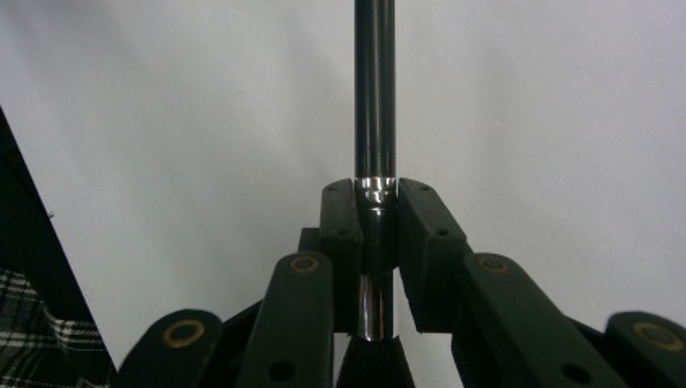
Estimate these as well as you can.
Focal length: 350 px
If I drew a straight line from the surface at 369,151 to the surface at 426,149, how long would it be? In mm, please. The vector from the surface at 369,151 to the surface at 426,149 has a length of 87 millimeters.
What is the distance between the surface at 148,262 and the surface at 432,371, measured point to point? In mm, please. Between the surface at 148,262 and the surface at 432,371, the distance is 155 millimeters.
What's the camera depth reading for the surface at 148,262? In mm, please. The surface at 148,262 sits 187 millimeters from the camera.
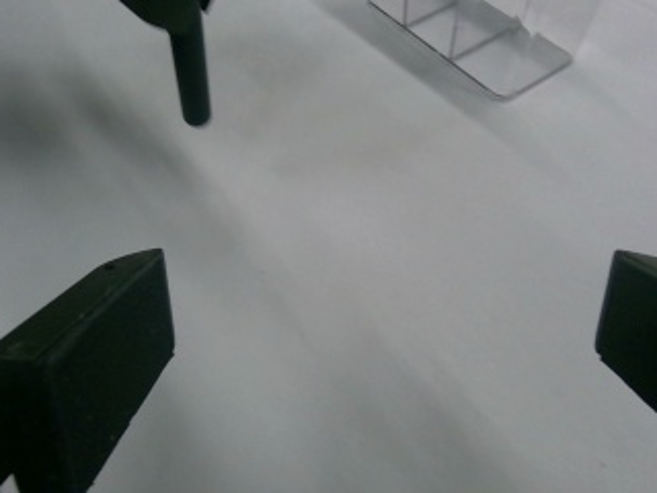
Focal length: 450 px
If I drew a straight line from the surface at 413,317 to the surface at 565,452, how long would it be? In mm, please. The vector from the surface at 413,317 to the surface at 565,452 has a length of 70 millimeters.
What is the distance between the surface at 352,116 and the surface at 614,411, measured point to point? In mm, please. Between the surface at 352,116 and the surface at 614,411, the distance is 179 millimeters.
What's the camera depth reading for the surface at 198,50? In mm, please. The surface at 198,50 sits 168 millimeters from the camera.
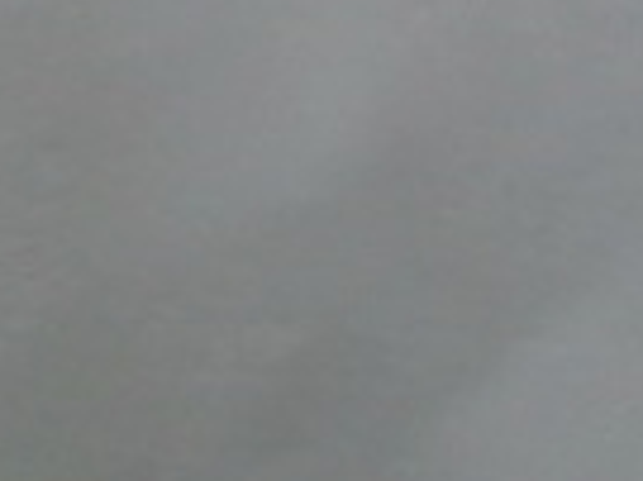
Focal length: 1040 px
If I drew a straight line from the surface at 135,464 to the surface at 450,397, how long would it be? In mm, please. The vector from the surface at 135,464 to the surface at 450,397 has a length of 51 millimeters.
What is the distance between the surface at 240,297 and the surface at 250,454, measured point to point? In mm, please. Between the surface at 240,297 and the surface at 250,454, the distance is 26 millimeters.
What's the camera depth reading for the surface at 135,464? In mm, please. The surface at 135,464 sits 165 millimeters from the camera.
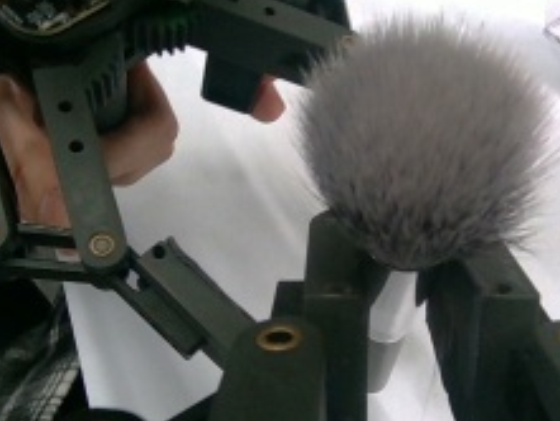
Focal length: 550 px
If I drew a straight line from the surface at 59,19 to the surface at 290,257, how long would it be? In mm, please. The vector from the surface at 59,19 to the surface at 290,257 has a length of 146 millimeters.
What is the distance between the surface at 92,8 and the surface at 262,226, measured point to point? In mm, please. Between the surface at 92,8 and the surface at 262,226, the distance is 145 millimeters.
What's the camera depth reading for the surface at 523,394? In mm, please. The surface at 523,394 sits 72 millimeters from the camera.
